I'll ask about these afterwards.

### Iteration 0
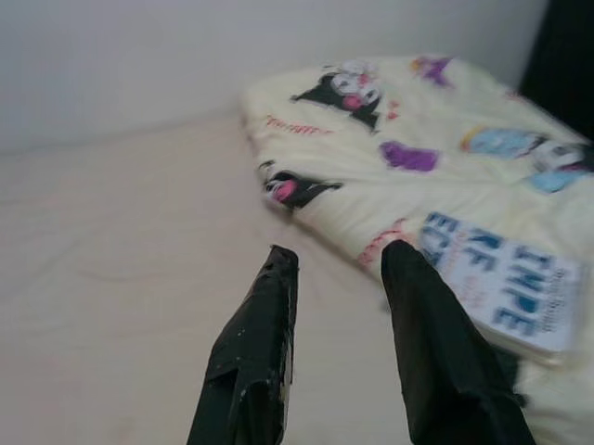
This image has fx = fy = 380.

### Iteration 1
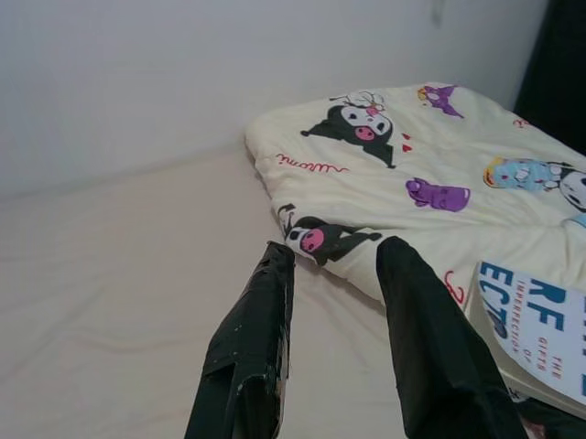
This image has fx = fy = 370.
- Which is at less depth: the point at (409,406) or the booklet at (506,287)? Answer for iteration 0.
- the point at (409,406)
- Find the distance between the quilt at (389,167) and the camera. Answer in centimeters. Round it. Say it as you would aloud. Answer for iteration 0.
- seventy-two centimetres
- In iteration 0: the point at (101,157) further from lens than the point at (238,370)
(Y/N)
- Y
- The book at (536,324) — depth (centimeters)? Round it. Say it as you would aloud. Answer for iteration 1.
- forty-five centimetres
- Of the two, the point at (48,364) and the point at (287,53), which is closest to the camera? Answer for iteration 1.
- the point at (48,364)
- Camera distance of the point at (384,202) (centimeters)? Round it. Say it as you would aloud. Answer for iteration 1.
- sixty-eight centimetres
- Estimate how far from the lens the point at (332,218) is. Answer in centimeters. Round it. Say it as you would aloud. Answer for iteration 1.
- sixty-three centimetres
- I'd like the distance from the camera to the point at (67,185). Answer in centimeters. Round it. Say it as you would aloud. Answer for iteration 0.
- eighty-three centimetres
